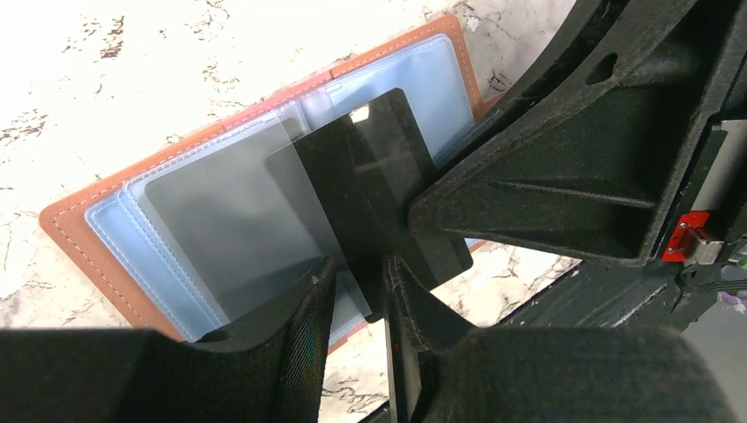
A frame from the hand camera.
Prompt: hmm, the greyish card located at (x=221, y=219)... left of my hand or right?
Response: Left

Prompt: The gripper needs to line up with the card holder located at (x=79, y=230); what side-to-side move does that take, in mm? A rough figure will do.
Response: 84 mm left

